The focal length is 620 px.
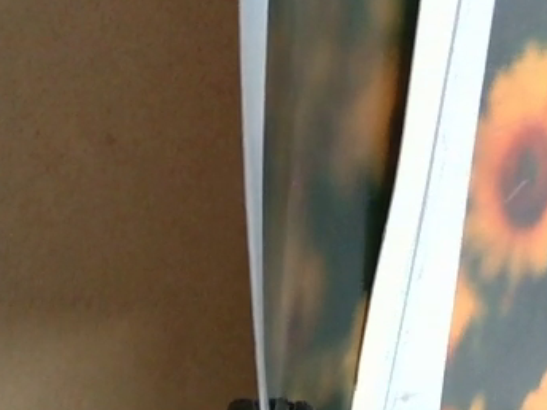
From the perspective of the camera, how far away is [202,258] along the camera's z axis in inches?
4.84

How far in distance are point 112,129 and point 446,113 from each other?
7.5 centimetres

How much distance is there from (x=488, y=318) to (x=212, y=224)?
0.082m

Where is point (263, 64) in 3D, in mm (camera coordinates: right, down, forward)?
(-2, -27, 120)

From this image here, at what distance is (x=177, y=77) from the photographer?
115 mm

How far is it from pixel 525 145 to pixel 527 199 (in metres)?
0.014

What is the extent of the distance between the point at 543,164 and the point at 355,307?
0.220 ft

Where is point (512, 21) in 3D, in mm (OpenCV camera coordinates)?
(57, -43, 148)

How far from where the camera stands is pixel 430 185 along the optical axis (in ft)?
0.468

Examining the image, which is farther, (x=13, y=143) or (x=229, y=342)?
(x=229, y=342)

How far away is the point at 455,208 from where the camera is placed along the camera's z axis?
148mm

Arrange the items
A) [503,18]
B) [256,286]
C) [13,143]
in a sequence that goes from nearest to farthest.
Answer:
[13,143]
[256,286]
[503,18]

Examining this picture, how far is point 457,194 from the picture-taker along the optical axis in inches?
5.82

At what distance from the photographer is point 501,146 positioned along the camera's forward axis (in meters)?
0.153

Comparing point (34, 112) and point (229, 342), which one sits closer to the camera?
point (34, 112)

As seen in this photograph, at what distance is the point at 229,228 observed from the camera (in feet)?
0.412

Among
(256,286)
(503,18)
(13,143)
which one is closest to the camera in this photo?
(13,143)

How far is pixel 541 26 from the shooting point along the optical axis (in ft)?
0.502

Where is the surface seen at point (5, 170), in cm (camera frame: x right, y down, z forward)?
(-4.5, -0.6, 10.4)

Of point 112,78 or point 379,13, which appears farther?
point 379,13

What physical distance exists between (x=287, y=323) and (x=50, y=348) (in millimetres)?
47

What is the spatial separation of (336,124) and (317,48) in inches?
0.62

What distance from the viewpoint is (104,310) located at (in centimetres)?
11.5
